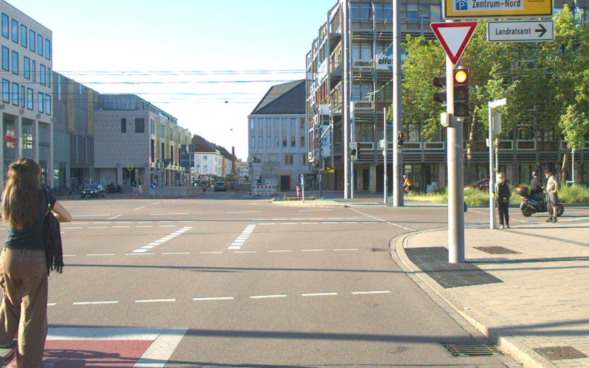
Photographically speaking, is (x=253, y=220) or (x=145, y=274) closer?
(x=145, y=274)

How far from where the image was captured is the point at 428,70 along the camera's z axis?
216 ft

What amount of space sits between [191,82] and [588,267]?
97.2ft

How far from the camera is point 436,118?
66095mm

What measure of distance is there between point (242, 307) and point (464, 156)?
62.8m

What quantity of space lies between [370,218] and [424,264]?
11.8 m

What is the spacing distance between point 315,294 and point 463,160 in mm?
60715

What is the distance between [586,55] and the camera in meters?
62.7

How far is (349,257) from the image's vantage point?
12086 mm

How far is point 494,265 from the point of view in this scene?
1057 centimetres

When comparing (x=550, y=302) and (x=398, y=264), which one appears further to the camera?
(x=398, y=264)

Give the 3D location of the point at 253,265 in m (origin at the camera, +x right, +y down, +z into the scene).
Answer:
(-0.69, 1.33, 11.05)

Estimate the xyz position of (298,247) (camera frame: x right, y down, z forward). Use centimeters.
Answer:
(8, 129, 1365)

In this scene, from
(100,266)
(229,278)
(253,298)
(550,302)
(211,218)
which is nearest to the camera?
(550,302)

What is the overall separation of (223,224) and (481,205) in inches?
535

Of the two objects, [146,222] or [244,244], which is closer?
[244,244]

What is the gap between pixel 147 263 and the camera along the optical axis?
36.8 ft

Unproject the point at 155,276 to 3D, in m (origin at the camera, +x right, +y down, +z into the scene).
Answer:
(-2.10, 1.33, 9.77)

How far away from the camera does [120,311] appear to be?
24.0 ft

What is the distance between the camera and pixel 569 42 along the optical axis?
55634mm

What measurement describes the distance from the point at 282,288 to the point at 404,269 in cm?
272

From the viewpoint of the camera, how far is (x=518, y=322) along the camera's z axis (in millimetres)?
6423

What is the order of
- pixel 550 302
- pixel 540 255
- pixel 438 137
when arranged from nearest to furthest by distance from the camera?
pixel 550 302 → pixel 540 255 → pixel 438 137
